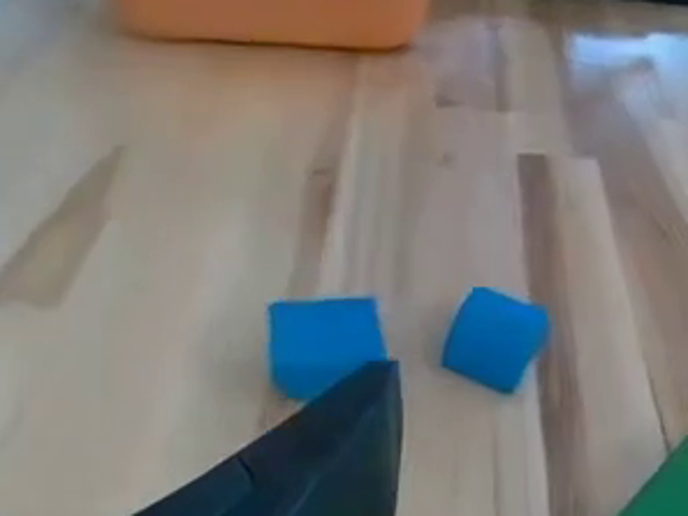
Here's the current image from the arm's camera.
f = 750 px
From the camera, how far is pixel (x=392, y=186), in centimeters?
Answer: 36.5
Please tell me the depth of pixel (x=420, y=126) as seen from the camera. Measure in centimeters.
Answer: 40.7
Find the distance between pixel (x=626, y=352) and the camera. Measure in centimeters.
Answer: 28.5
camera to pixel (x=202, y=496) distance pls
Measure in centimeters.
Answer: 7.0
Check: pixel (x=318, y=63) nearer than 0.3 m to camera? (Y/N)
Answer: N
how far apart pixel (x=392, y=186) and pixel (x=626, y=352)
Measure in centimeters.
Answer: 13.9
